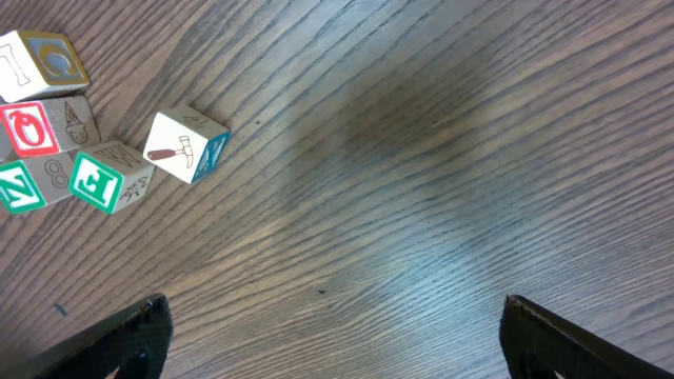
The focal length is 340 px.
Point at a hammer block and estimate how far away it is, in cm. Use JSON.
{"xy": [187, 138], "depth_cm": 17.9}
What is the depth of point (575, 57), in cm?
16.7
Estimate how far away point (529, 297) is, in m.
0.216
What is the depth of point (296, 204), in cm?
21.6
